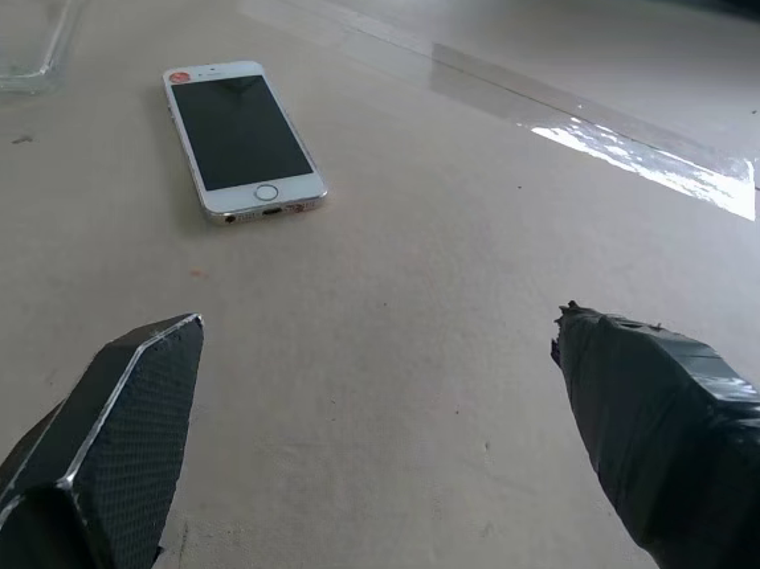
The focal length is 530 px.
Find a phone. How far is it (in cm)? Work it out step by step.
Position in the image: (238, 136)
Opposite edges: (187, 156), (291, 122)
Size in pixels = √((291 − 187)² + (156 − 122)²) = 109 px
Physical size ≈ 5.4 cm
Distance = focal length × physical size ÷ size in pixels = 530 × 5.4 ÷ 109 = 26.3 cm
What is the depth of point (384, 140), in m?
0.257
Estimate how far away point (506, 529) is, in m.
0.145
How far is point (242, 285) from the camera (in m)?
0.198
